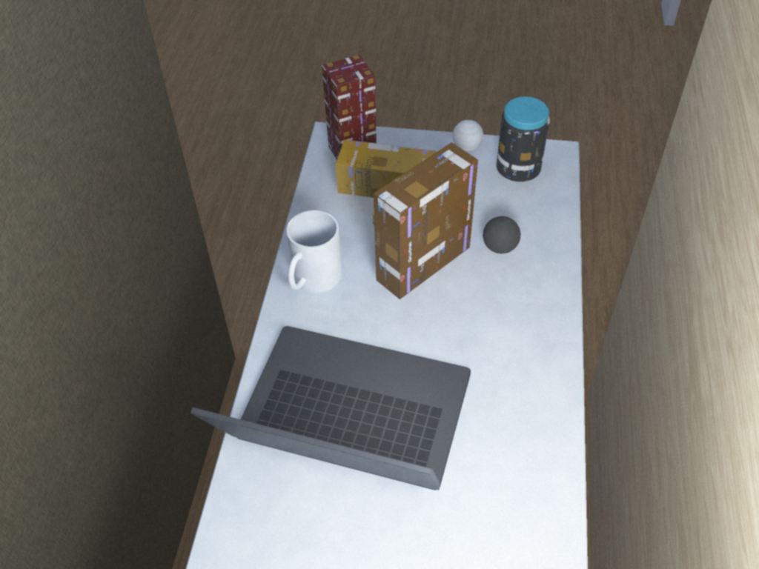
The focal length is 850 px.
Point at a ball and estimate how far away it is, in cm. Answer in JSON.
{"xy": [501, 235], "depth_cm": 145.2}
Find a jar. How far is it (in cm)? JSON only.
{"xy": [522, 138], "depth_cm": 153.1}
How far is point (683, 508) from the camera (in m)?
1.32
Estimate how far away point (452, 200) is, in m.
1.37
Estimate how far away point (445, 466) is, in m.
1.23
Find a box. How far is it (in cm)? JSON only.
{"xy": [424, 219], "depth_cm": 134.0}
